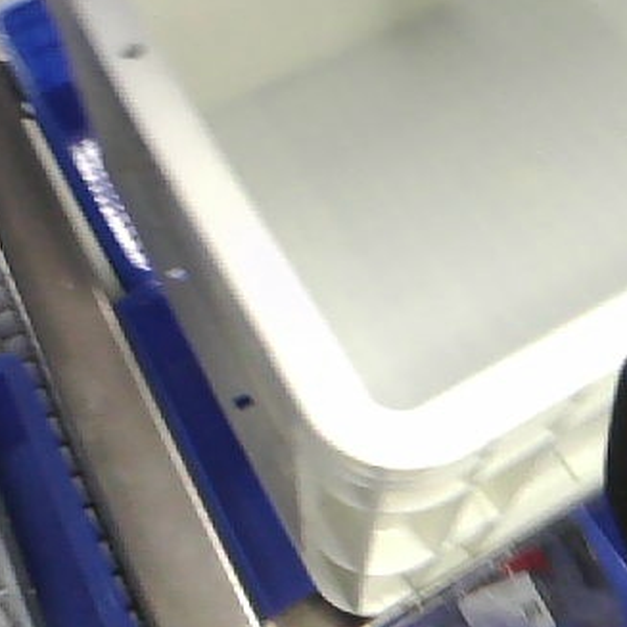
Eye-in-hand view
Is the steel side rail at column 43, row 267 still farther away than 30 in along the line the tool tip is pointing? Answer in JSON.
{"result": false}
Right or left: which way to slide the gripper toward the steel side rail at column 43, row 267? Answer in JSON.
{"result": "left"}
